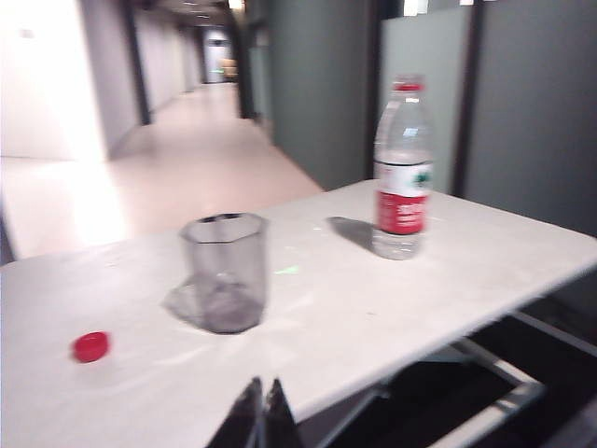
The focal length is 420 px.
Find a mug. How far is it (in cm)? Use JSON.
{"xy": [225, 271], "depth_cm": 39.4}
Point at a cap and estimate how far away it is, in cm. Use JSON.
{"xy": [90, 346], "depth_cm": 39.8}
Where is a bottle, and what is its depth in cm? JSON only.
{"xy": [401, 172], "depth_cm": 51.1}
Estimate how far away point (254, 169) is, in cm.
472.8
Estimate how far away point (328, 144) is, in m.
3.25
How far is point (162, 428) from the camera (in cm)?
31.8
